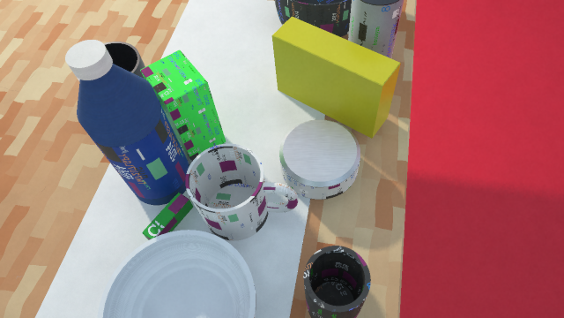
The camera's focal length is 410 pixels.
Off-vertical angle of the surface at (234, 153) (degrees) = 1°
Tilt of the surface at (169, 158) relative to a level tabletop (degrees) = 90°
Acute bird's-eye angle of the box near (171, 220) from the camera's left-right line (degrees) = 55°
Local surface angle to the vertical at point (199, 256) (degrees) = 45°
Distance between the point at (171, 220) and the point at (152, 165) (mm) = 64 millimeters
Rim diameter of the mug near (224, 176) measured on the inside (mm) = 66 millimeters
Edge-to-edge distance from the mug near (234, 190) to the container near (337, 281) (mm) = 64 millimeters
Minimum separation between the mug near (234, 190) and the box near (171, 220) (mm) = 12 millimeters
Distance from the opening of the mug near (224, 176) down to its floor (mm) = 70 millimeters
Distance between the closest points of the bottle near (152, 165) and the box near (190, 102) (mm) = 4 millimeters
